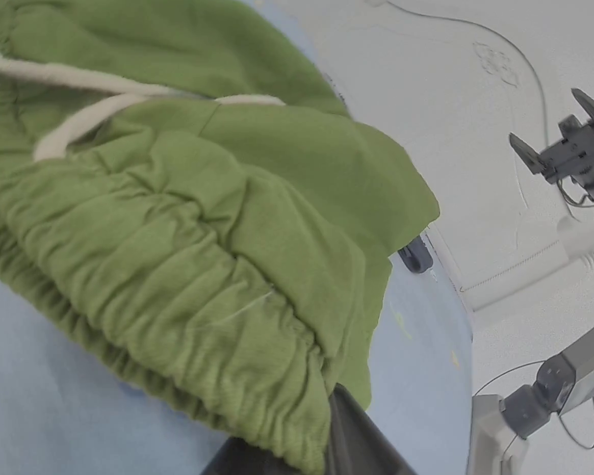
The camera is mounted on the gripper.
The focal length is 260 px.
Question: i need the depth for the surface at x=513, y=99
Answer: 64.1 cm, roughly.

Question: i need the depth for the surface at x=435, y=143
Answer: 80.5 cm, roughly.

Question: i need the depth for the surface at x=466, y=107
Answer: 73.6 cm, roughly.

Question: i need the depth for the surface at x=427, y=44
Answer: 80.3 cm, roughly.

